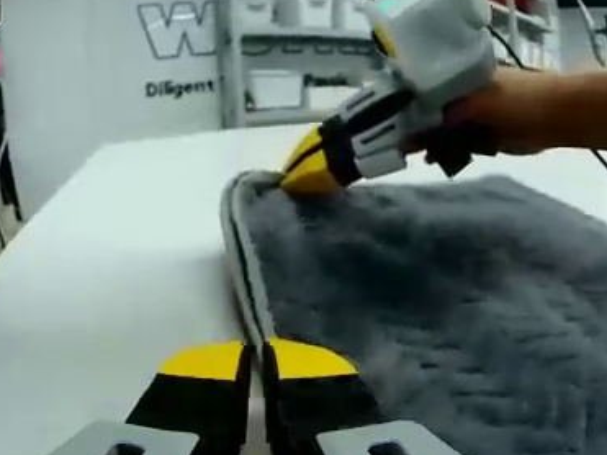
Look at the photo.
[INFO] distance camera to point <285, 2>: 7 ft.
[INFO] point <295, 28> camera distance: 6 ft.
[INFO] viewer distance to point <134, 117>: 7 ft.
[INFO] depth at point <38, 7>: 5 ft.
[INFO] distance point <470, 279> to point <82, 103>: 9 ft.
